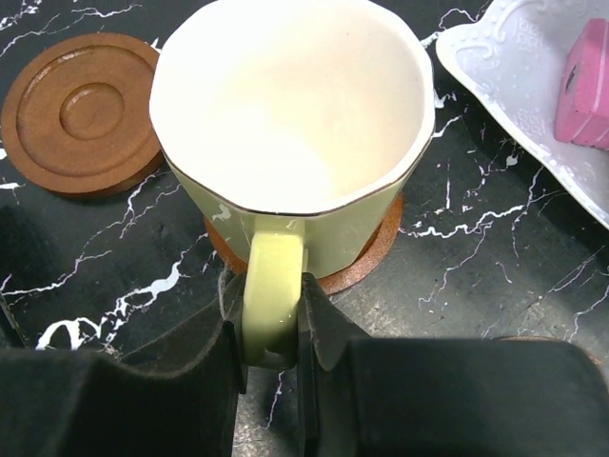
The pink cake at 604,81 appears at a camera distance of 8.7 in.
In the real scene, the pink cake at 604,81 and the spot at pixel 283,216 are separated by 8.4 in, point to point.
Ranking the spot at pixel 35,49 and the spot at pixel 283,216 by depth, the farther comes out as the spot at pixel 35,49.
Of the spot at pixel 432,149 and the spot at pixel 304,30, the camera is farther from the spot at pixel 432,149.
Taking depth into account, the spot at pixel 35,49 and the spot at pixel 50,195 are 4.3 in apart.
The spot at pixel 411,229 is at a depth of 9.2 in.
